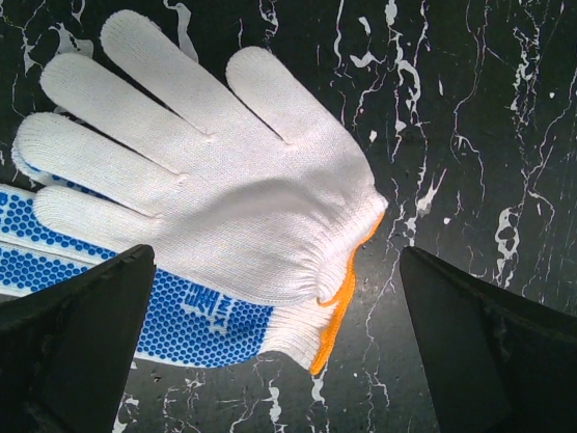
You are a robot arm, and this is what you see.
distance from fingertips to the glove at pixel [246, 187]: 9.0 cm.
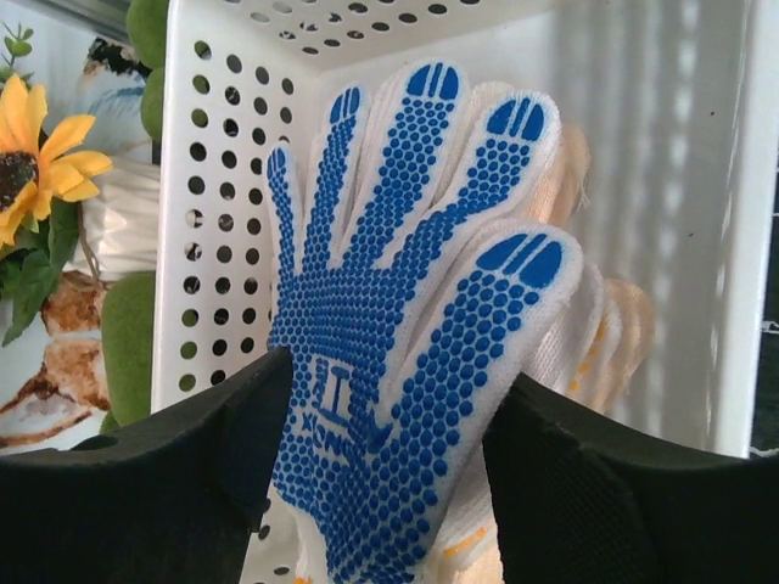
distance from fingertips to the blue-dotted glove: 2.2 cm.
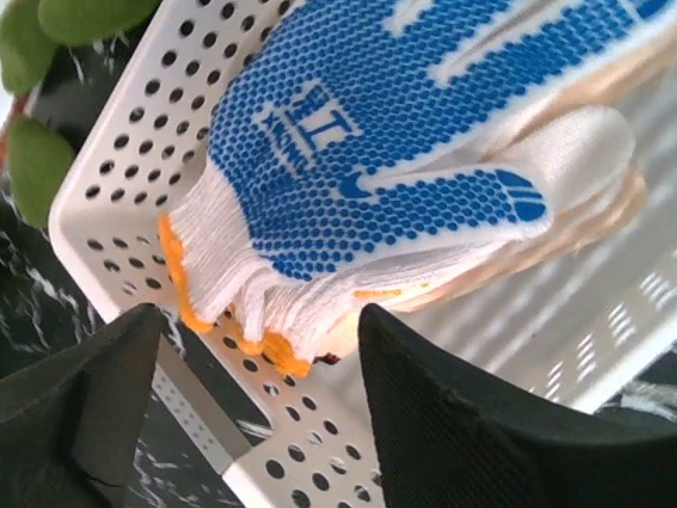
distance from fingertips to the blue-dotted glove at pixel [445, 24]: 12.8 cm.
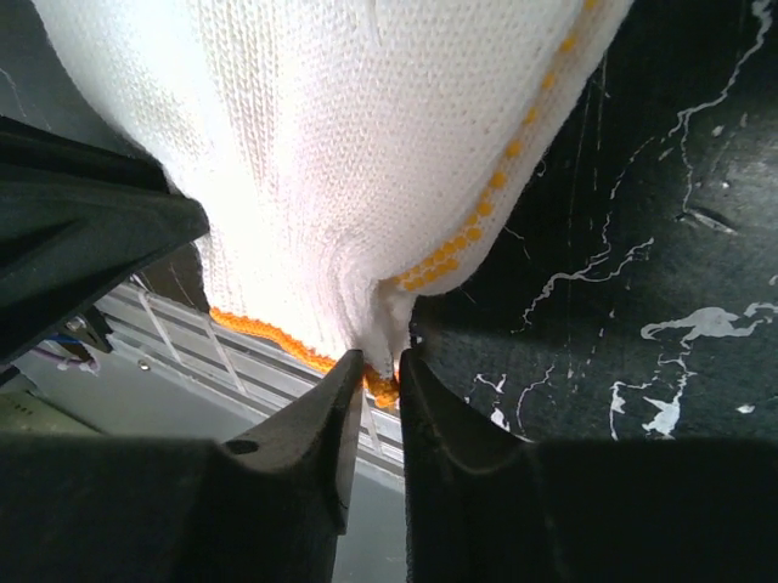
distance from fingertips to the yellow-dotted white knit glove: 7.1 cm.
